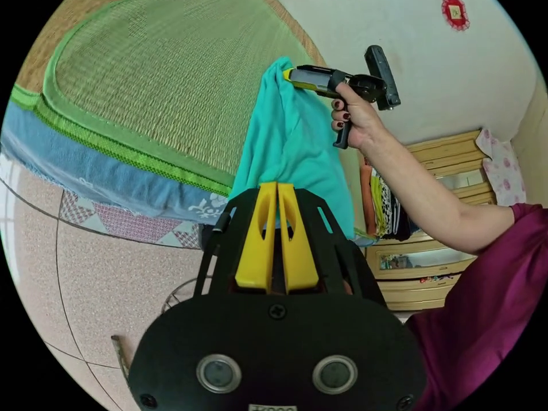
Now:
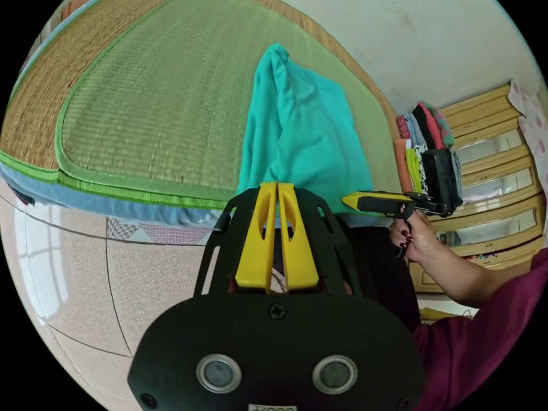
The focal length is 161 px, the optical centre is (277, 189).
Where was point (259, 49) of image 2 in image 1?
[270, 52]
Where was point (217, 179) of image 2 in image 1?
[225, 161]
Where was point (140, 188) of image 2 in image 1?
[136, 147]
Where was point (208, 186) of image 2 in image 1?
[214, 166]
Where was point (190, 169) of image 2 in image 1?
[199, 142]
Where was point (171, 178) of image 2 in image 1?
[176, 145]
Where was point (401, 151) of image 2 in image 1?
[367, 176]
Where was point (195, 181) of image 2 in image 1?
[202, 156]
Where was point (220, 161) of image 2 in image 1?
[229, 143]
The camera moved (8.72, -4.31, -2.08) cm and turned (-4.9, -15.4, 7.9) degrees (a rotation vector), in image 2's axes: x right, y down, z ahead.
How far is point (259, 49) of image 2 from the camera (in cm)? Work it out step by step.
Match in image 1: (270, 52)
Lens distortion: too large to triangulate
Depth by eye: about 44.4 cm
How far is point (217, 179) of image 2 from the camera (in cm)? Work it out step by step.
Match in image 1: (225, 161)
Lens distortion: small
Without the rotation = (225, 161) rotated by (4.9, 15.4, -7.9) degrees = (265, 153)
Shift in x = 265 - 217 = 48 px
Pixels from centre = 265 - 277 = -12 px
Depth = (focal length * move right - pixels from centre * move ahead) / shift = (161 * 8.72 - (-12) * (-2.08)) / 48 = (1403.92 - 24.96) / 48 = 1378.96 / 48 = 28.7 cm
